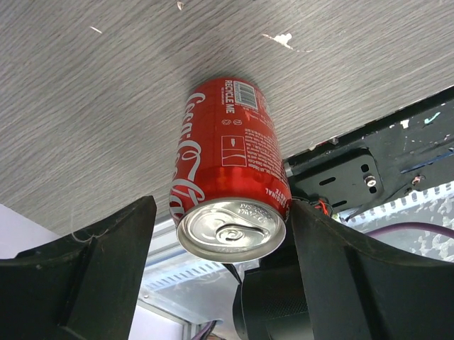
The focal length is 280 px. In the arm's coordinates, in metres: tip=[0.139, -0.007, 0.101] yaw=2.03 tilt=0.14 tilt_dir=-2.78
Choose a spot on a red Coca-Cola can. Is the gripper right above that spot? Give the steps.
Red Coca-Cola can: pixel (230, 197)
Where the gripper would land: (222, 110)
Offset right in the picture ≈ 0.003 m
Offset up in the picture ≈ 0.026 m, ignoring height (the point only appears below the landing spot because of the viewpoint)
Picture right, in the arm's axes = (cos(yaw), sin(yaw)) = (cos(2.03), sin(2.03)) = (-0.443, 0.896)
Picture up, in the arm's axes = (-sin(yaw), cos(yaw)) = (-0.896, -0.443)
Move = offset right × picture right + offset up × picture up = 0.003 × (-0.443, 0.896) + 0.026 × (-0.896, -0.443) = (-0.025, -0.009) m
Target = tip + move = (0.139, -0.007) + (-0.025, -0.009) = (0.114, -0.016) m
Length of the move = √((-0.025)² + (-0.009)²) = 0.027 m
Lined up (within 0.02 m)? 0.027 ≥ 0.02, so no
